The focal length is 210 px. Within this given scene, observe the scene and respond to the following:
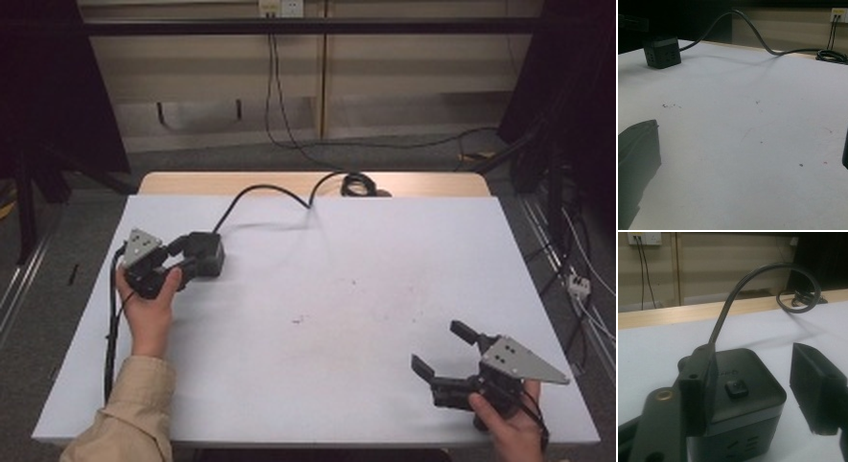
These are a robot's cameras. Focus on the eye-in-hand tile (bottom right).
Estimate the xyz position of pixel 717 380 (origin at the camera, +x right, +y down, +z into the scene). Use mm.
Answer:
(-10, 21, 131)

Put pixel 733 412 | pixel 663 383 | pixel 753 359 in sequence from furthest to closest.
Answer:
1. pixel 663 383
2. pixel 753 359
3. pixel 733 412

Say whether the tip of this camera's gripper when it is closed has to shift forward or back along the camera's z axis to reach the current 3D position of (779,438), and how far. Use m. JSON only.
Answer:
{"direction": "forward", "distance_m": 0.054}

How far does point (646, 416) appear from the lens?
0.204 feet

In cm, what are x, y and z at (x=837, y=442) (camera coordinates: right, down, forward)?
(8.6, 7.8, 16.9)

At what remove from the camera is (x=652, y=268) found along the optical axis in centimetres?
125.3

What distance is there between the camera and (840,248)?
1.23 metres

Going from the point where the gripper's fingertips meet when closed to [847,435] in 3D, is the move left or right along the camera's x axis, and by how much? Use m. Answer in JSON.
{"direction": "right", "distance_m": 0.026}

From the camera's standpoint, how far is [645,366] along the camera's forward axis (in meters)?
0.23

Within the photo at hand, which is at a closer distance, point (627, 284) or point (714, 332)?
point (714, 332)

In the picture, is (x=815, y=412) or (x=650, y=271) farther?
(x=650, y=271)

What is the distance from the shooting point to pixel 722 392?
0.12 metres

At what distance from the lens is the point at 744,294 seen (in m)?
1.67

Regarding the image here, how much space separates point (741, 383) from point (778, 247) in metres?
1.65

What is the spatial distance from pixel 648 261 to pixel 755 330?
1162 mm

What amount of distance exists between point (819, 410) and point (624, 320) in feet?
1.13

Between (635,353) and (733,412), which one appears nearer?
(733,412)

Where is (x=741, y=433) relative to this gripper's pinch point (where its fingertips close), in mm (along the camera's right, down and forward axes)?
(-5, 45, 11)

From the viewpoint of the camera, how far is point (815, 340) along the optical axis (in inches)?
11.73

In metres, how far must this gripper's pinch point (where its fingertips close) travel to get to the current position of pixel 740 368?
0.03

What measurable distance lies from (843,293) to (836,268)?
35.86 inches

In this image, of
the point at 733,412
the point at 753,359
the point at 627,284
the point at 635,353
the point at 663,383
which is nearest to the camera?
the point at 733,412

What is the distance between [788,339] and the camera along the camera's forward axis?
294mm

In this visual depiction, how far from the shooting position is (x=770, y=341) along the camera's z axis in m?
0.29

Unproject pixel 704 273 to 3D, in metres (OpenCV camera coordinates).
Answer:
(-0.193, -0.500, 1.419)

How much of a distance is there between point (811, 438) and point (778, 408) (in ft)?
0.23

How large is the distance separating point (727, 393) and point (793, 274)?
5.378 feet
